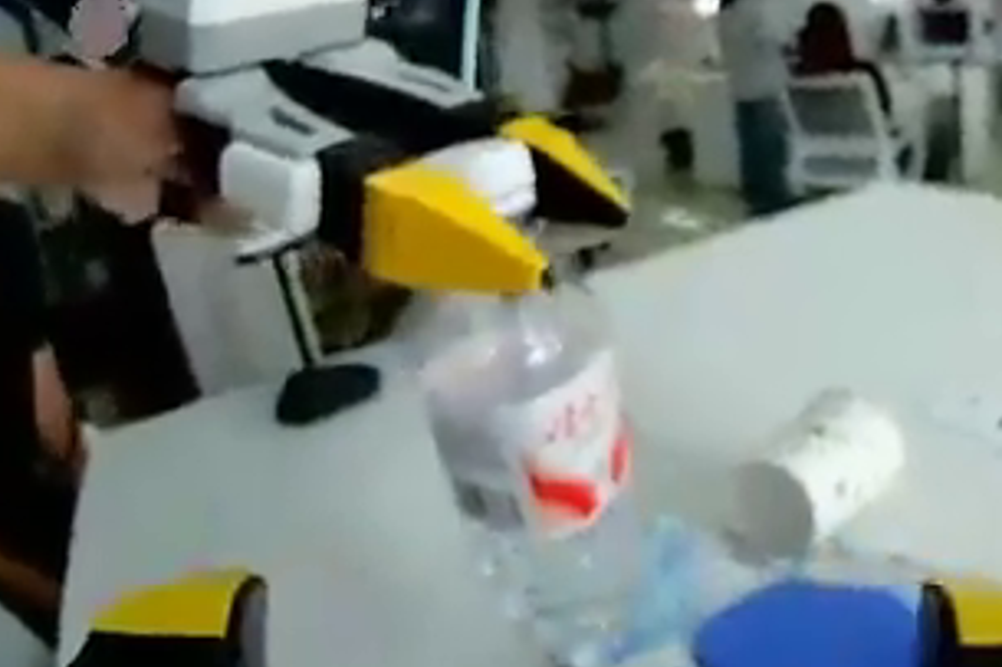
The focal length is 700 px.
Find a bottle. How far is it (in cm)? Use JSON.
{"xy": [517, 369], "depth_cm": 18.8}
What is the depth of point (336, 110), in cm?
23.0
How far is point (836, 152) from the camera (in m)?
2.735
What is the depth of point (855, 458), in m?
0.310
